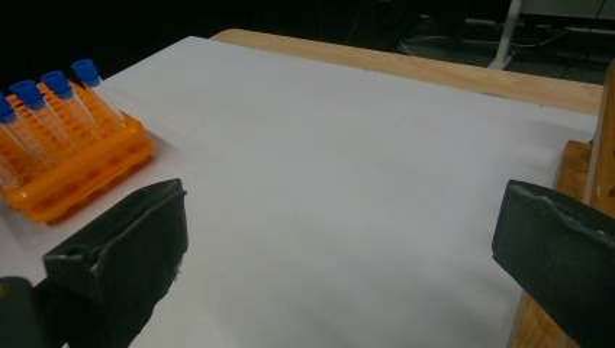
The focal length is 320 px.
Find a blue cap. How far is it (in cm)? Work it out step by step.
Location: (23, 89)
Edge pixels: (19, 81), (37, 103)
Span in the image = √((37 - 19)² + (103 - 81)²) = 28 px
True span ≈ 2.1 cm
Distance from the camera = focal length × true span / span in the image = 320 × 2.1 / 28 = 24.0 cm
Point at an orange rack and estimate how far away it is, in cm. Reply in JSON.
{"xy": [58, 189], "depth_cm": 27.8}
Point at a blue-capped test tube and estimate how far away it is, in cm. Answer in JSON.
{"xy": [54, 79], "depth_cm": 25.4}
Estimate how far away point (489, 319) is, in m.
0.185
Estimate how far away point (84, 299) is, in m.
0.055
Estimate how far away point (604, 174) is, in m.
0.143
